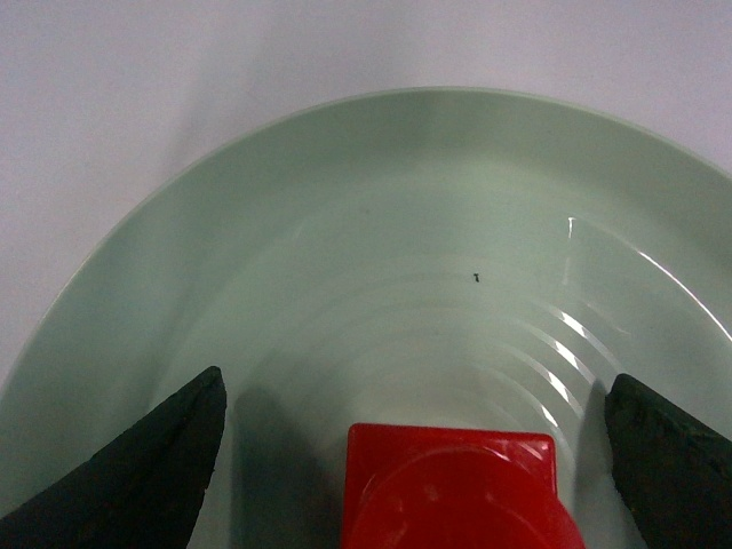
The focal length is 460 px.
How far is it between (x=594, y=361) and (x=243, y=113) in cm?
11.1

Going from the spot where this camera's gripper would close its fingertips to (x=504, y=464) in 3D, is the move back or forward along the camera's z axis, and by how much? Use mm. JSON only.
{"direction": "back", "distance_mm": 30}

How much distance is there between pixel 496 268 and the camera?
110 millimetres

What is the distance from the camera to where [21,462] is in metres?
0.088

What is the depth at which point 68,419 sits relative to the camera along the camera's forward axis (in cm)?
9.5

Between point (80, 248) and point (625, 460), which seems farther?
point (80, 248)

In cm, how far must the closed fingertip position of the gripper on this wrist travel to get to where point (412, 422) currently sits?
0.8

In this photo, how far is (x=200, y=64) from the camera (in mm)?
134

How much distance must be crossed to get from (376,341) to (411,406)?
0.017 m

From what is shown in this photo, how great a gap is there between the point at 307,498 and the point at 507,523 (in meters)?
0.048

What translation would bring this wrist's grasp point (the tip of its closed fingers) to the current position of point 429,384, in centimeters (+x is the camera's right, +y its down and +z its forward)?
(0.3, 0.0, 0.1)

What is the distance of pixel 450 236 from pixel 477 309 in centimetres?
1.9

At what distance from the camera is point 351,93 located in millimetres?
128

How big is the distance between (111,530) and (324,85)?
115 mm

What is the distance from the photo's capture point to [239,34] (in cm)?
13.7

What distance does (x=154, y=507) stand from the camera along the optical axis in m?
0.069

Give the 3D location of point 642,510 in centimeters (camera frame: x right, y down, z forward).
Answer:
(5.0, 4.3, 8.5)

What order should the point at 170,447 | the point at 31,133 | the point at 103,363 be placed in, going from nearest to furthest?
the point at 170,447 → the point at 103,363 → the point at 31,133

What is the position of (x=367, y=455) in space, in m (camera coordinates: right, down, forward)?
(-0.001, 0.031, 0.083)

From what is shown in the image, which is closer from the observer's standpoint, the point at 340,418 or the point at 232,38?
the point at 340,418

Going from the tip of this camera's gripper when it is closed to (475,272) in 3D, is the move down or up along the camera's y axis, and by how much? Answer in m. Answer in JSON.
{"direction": "up", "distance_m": 0.026}

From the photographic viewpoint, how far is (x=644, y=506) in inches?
3.35

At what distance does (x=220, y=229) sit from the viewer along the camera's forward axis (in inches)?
4.38

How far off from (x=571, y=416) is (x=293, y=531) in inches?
2.51

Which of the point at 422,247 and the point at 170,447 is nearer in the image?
the point at 170,447

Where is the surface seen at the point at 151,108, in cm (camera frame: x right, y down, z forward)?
(-6.4, -5.0, 13.0)

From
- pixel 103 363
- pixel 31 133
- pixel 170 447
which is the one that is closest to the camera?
pixel 170 447
